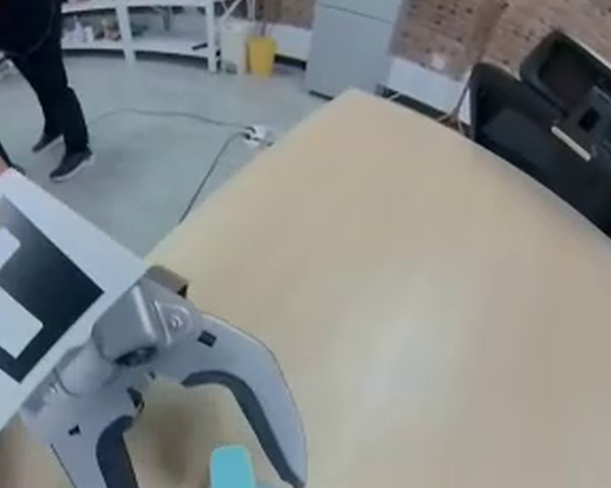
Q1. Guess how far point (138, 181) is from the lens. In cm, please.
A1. Roughly 165.6 cm

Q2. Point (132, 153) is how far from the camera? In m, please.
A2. Roughly 1.812 m

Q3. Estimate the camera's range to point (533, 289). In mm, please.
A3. Roughly 436 mm

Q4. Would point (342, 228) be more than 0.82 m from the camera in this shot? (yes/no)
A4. No

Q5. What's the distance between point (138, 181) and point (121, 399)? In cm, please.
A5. Roughly 178.1 cm

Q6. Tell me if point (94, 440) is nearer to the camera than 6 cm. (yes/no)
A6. No

